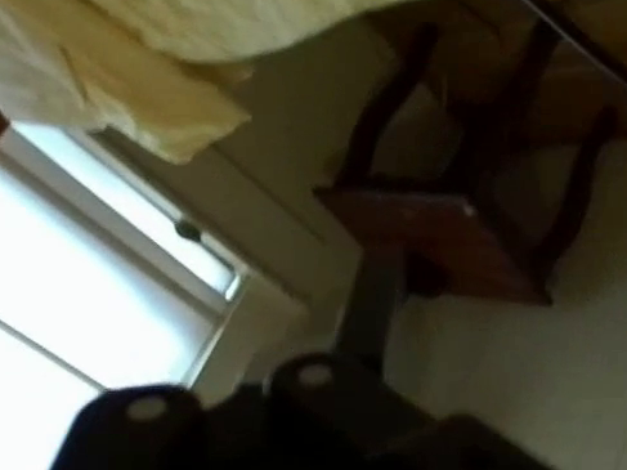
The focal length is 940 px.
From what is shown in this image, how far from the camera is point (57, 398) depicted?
1704 mm

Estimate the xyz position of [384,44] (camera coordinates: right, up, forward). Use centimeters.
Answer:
(15.6, 42.4, 208.9)

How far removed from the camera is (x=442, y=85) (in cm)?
206.5

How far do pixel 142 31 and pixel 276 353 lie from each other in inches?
42.46

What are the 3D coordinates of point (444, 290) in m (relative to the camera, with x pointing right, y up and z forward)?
(0.269, -0.114, 1.935)

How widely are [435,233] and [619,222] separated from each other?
0.39 m

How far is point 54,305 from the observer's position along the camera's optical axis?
170.3cm

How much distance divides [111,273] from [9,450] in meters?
0.32

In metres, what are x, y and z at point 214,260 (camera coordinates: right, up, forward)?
(-0.184, -0.047, 1.894)

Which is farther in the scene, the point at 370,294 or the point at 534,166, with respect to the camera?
the point at 534,166

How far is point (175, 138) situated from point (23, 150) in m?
0.58

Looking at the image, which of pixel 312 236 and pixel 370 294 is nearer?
pixel 370 294

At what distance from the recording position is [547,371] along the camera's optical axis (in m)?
1.76

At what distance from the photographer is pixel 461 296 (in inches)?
78.59

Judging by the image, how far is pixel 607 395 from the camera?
1.65 metres

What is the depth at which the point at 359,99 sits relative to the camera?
2.07m

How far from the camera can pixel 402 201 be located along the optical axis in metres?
1.74

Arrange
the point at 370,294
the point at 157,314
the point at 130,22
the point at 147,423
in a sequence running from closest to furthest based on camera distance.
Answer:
the point at 147,423
the point at 370,294
the point at 130,22
the point at 157,314

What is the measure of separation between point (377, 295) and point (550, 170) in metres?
1.93

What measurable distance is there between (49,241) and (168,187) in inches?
8.78

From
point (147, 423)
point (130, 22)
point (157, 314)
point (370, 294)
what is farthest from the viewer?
point (157, 314)

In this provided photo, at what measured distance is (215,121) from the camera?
1.15 meters

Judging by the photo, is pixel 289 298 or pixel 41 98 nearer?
pixel 41 98
